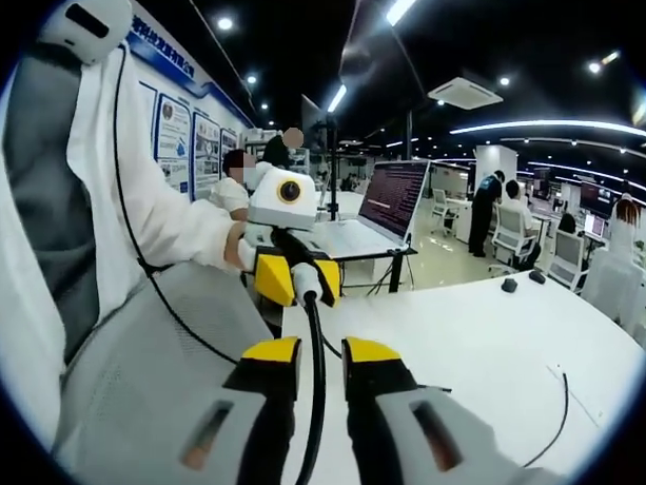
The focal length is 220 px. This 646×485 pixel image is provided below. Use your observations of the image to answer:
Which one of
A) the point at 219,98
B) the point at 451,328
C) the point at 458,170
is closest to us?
the point at 451,328

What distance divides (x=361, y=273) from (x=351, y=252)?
165.7 centimetres

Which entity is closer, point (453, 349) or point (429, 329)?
point (453, 349)

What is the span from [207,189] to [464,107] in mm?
4225

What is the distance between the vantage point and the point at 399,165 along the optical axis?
656 mm

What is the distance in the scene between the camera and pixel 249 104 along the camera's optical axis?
3.830 meters

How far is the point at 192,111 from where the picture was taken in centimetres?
194.3

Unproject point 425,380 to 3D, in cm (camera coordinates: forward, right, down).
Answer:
(32.2, 18.8, 25.5)

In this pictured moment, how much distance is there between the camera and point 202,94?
6.714 ft

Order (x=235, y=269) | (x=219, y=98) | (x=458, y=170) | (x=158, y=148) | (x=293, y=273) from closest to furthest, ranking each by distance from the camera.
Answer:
(x=293, y=273) < (x=235, y=269) < (x=158, y=148) < (x=219, y=98) < (x=458, y=170)

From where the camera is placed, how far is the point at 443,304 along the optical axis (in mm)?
568

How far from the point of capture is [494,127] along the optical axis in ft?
10.617

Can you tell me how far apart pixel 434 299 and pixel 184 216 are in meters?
0.654

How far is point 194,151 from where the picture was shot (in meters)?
2.186

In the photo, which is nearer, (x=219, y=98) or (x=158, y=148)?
(x=158, y=148)

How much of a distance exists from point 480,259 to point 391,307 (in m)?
3.214

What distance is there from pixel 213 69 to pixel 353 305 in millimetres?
3409

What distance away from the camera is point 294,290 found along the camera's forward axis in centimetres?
15.2

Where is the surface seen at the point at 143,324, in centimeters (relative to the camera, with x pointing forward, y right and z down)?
(16.8, -19.1, 8.7)

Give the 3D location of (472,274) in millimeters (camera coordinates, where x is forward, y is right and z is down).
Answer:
(2366, 1913, 414)

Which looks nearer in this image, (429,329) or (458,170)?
(429,329)

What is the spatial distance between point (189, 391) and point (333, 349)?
0.965ft

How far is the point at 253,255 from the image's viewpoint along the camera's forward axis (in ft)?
0.603
